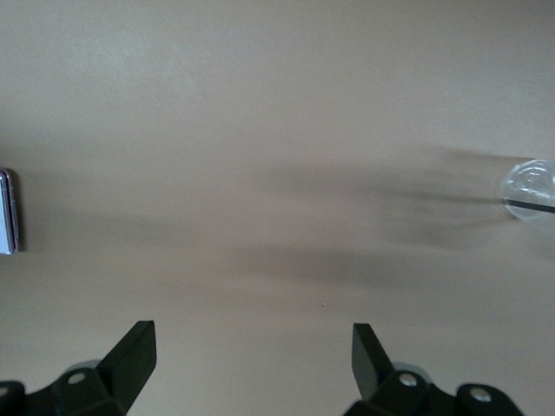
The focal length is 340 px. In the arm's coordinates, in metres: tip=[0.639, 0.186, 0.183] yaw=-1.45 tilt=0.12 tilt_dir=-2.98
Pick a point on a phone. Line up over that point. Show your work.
Phone: at (9, 212)
Going straight down, the gripper lands at: (266, 224)
Error right in the picture ≈ -0.253 m
Error up in the picture ≈ 0.019 m
Picture right, in the arm's axes = (cos(yaw), sin(yaw)) = (cos(-1.45), sin(-1.45)) = (0.121, -0.993)
Picture up, in the arm's axes = (-sin(yaw), cos(yaw)) = (0.993, 0.121)
Move = error right × picture right + error up × picture up = -0.253 × (0.121, -0.993) + 0.019 × (0.993, 0.121) = (-0.012, 0.254) m
Target = tip + move = (0.639, 0.186) + (-0.012, 0.254) = (0.627, 0.440) m
Distance to move = √((-0.012)² + 0.254²) = 0.254 m
Lined up before moving (within 0.02 m)? 0.254 ≥ 0.02, so no
